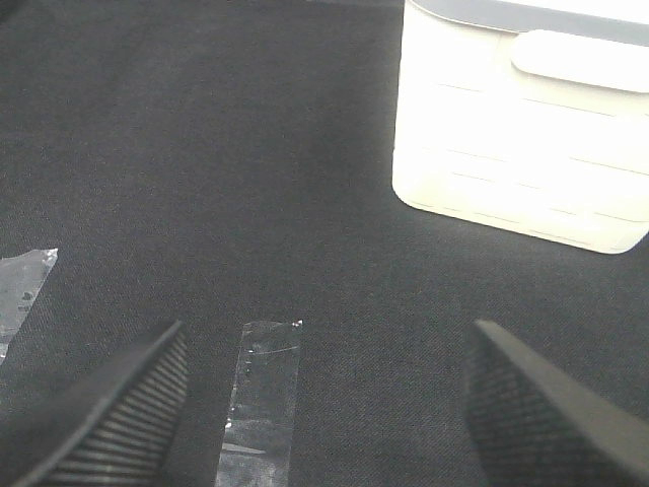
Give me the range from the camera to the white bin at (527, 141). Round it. About 35 cm.
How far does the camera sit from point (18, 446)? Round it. About 7 cm.
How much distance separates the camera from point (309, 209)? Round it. About 45 cm.
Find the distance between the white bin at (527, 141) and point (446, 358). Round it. About 16 cm.
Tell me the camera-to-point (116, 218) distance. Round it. About 44 cm.
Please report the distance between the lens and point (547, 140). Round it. About 35 cm.
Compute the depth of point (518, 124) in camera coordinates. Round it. About 34 cm.
